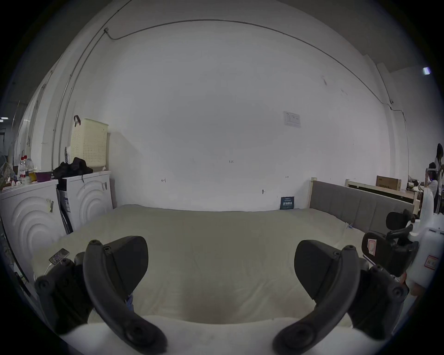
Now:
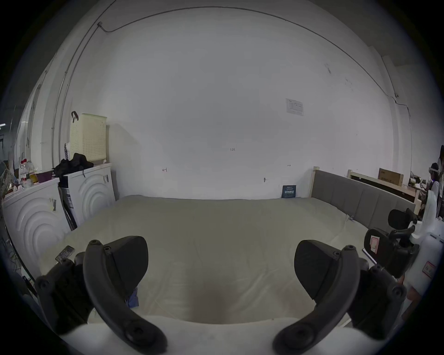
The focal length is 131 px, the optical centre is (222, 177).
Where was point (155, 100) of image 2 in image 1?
[156, 111]
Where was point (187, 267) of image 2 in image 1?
[185, 276]
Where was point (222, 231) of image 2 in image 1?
[220, 241]
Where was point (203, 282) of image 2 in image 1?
[202, 291]
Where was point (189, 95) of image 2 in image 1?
[189, 107]
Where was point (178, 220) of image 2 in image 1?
[176, 230]
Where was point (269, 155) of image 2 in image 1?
[267, 167]
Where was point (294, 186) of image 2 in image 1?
[292, 198]
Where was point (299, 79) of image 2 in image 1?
[296, 92]
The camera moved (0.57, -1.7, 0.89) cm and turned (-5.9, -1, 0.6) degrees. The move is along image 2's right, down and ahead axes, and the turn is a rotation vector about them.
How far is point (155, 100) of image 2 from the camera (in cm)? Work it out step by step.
Match in image 1: (156, 111)
Lens distortion: too large to triangulate
Estimated depth: about 102.9 cm
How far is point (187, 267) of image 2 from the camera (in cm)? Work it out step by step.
Match in image 1: (185, 276)
Lens distortion: too large to triangulate
Estimated depth: about 43.4 cm
